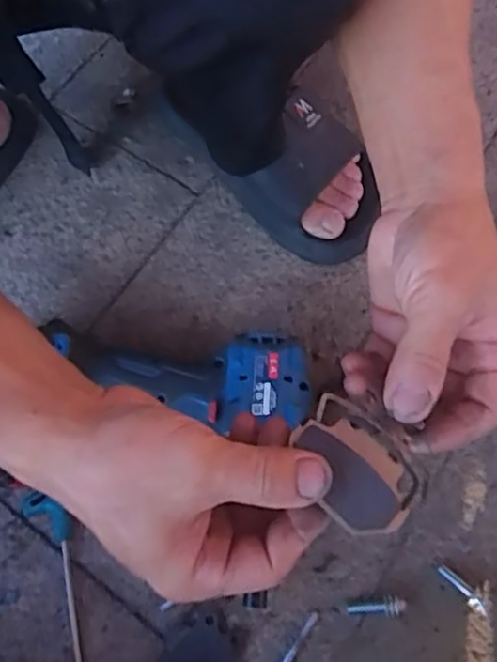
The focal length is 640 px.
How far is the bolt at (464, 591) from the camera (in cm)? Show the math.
Opposite edges: (439, 564), (487, 615)
Actual span ≈ 4.9 cm
Span in the image = √((487 − 439)² + (615 − 564)²) = 70 px
Depth = focal length × actual span ÷ span in the image = 640 × 4.9 ÷ 70 = 44.8 cm
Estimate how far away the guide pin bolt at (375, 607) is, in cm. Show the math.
Opposite edges: (345, 606), (406, 606)
Actual span ≈ 4.2 cm
Span in the image = 406 − 345 = 61 px
Depth = focal length × actual span ÷ span in the image = 640 × 4.2 ÷ 61 = 44.1 cm
